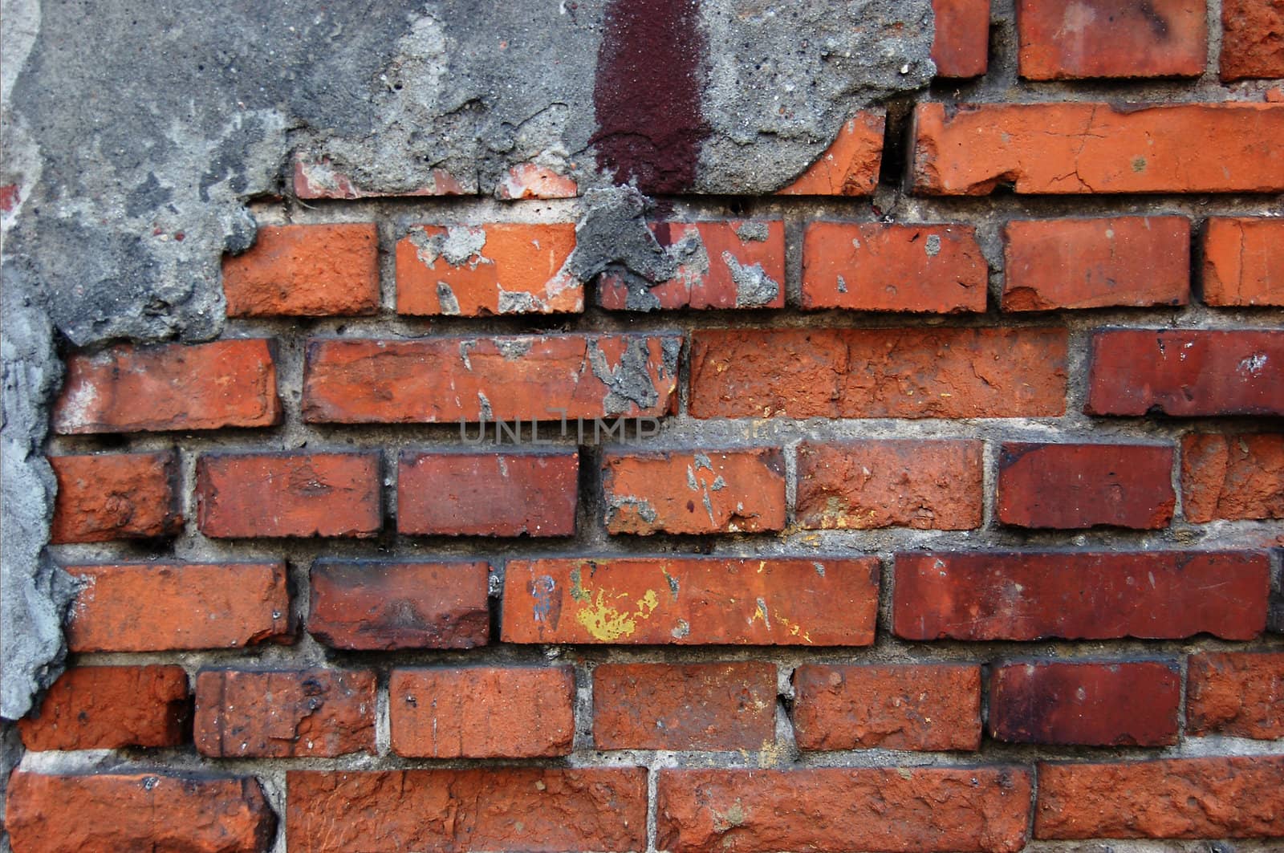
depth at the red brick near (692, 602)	61 centimetres
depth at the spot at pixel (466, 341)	61 centimetres
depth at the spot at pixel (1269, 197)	61 centimetres
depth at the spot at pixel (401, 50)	60 centimetres
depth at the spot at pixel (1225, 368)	60 centimetres
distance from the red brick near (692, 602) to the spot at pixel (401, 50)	39 centimetres
